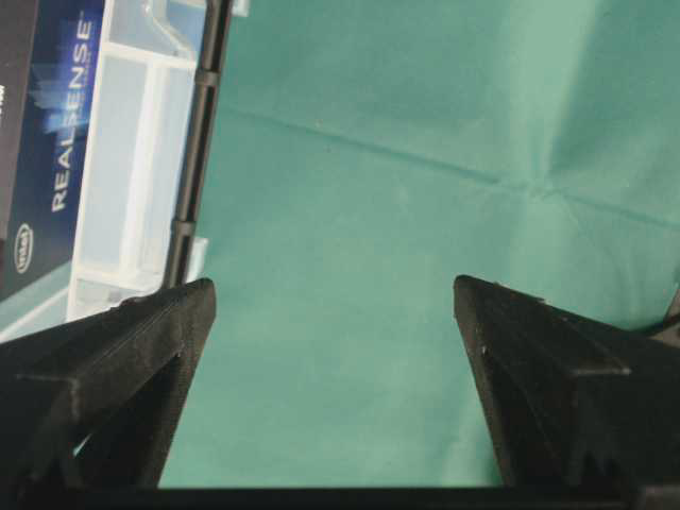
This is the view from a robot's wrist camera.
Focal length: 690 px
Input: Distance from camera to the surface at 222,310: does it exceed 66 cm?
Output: nope
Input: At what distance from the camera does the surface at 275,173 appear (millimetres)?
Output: 371 mm
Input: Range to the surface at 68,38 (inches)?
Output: 10.7 in
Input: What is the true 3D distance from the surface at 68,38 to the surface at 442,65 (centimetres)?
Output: 17.9 cm
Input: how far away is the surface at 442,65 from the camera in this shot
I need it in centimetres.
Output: 35.1 cm
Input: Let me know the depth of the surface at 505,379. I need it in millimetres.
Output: 132 mm
